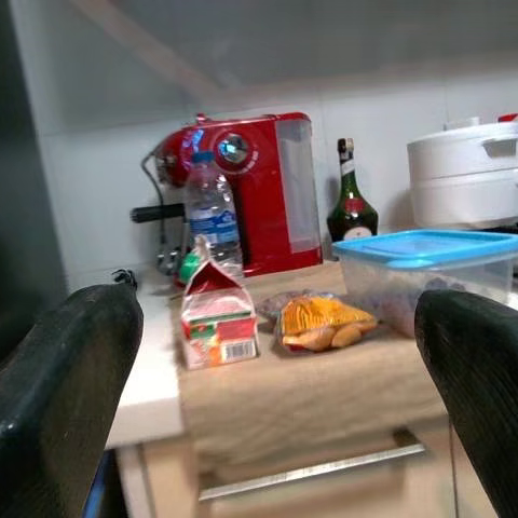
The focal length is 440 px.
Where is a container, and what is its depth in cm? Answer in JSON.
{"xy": [389, 269], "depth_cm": 37.5}
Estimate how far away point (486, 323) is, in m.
0.076
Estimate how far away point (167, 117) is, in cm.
86.7
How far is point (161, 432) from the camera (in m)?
0.355
